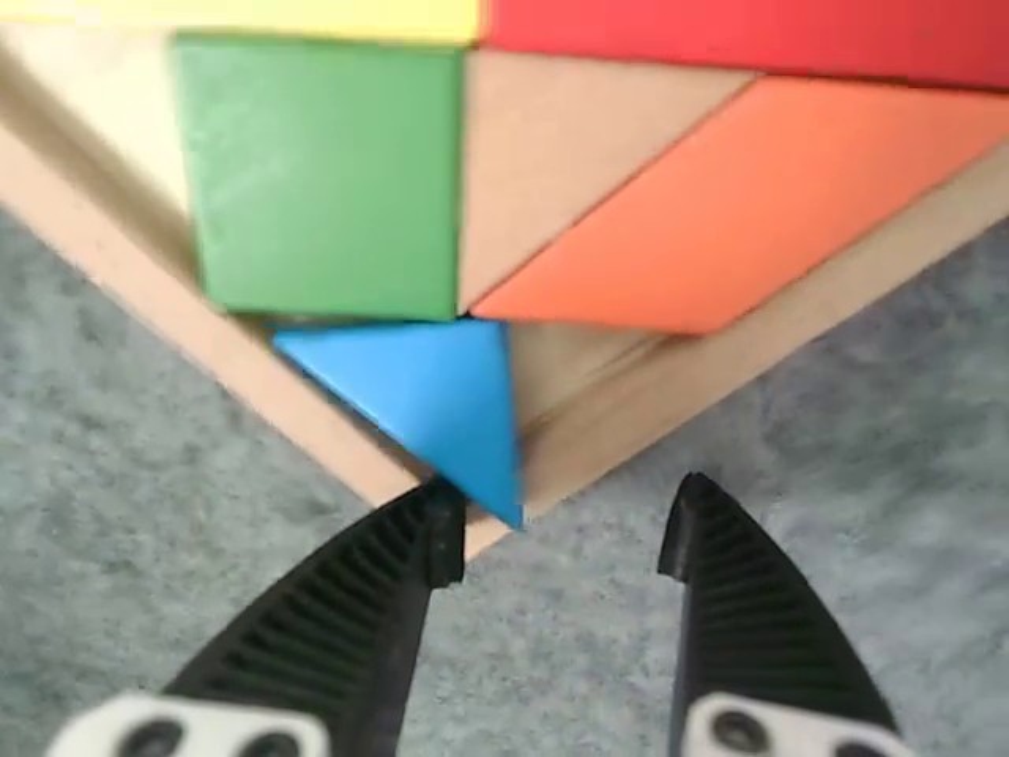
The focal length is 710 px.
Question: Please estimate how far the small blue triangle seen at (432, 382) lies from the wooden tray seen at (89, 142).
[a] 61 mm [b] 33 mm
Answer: [a] 61 mm

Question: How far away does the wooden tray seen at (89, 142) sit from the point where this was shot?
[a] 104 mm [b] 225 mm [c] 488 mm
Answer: [a] 104 mm

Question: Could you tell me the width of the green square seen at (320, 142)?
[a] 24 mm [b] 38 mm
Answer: [b] 38 mm

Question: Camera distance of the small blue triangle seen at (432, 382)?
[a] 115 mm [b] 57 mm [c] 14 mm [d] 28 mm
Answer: [a] 115 mm

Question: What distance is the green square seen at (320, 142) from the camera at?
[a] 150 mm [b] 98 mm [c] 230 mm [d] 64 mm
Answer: [b] 98 mm

